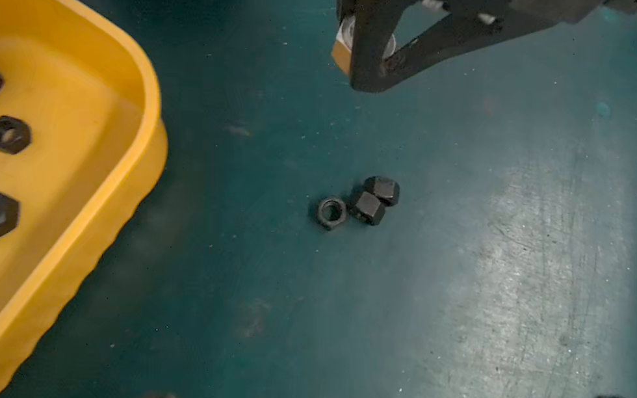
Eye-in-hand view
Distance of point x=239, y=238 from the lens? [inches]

Roughly 10.7 in from the viewpoint.

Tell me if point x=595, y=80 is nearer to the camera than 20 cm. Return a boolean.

False

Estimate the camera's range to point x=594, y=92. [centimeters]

Looks like 30.6 cm.

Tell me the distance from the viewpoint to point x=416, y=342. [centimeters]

Its depth is about 25.9 cm.

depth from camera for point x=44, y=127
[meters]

About 0.281 m from the camera.

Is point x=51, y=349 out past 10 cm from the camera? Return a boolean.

True

